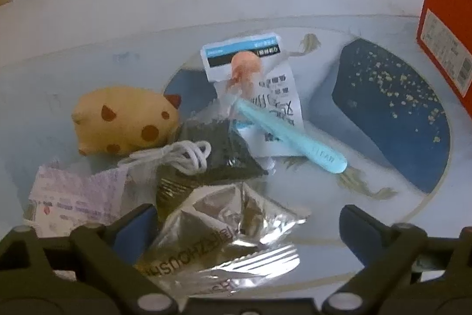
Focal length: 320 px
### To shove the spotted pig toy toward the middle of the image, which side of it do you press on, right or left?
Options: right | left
left

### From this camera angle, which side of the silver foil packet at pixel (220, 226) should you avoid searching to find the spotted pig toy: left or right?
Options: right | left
right

